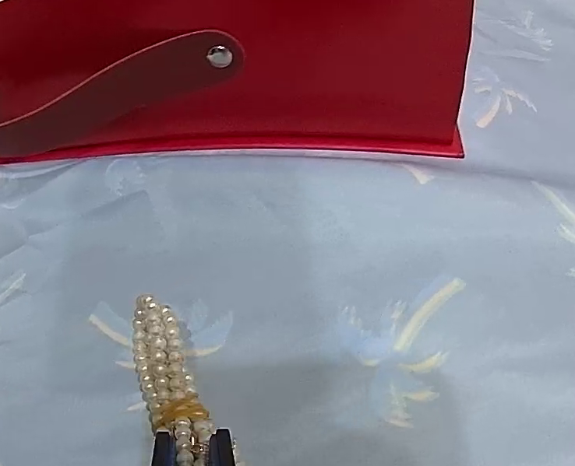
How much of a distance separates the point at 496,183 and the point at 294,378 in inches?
4.48

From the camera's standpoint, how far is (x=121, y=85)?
176mm

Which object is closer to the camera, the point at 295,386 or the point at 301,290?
the point at 295,386

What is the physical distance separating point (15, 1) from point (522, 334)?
0.222 m

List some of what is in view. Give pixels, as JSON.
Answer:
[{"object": "pearl bracelet", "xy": [164, 352]}]

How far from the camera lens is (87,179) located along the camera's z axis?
0.196 meters

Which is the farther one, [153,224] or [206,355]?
[153,224]

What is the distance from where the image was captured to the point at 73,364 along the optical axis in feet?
0.486

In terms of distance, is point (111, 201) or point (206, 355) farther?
point (111, 201)

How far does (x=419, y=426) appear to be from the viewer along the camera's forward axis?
127 mm

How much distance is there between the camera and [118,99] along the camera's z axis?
180 mm

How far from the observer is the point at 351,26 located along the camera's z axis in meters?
0.165

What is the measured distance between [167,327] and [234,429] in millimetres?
39

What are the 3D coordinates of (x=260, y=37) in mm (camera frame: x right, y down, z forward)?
(-7, -74, 172)

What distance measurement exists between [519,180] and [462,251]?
1.96 inches

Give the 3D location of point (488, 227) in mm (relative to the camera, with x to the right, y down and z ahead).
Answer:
(75, -5, 170)

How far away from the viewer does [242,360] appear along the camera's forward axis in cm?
14.5

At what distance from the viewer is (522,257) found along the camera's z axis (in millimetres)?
162
